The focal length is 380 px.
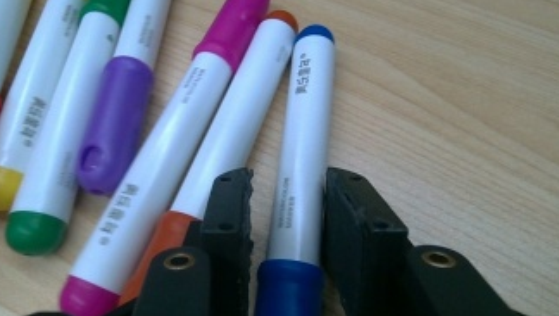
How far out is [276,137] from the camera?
128 millimetres

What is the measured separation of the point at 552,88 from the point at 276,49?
0.101 m

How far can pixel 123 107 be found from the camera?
11.5 centimetres

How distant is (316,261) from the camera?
0.281 ft

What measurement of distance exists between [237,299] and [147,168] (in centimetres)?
5.2

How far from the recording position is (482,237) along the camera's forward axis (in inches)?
4.41

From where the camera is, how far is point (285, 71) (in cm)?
14.0

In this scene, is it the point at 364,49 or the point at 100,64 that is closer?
the point at 100,64

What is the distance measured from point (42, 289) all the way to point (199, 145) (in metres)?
0.061

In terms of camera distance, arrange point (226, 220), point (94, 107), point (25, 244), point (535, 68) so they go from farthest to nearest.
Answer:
1. point (535, 68)
2. point (94, 107)
3. point (25, 244)
4. point (226, 220)

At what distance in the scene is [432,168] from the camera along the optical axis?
0.124 metres

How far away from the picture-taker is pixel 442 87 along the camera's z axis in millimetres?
141

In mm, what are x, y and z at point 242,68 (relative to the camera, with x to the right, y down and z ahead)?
(-13, -31, 130)

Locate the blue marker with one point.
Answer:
[297,216]

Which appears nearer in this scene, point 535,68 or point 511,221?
point 511,221

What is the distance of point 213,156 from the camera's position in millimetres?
105

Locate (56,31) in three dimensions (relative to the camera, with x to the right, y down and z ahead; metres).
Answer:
(-0.081, -0.046, 0.132)
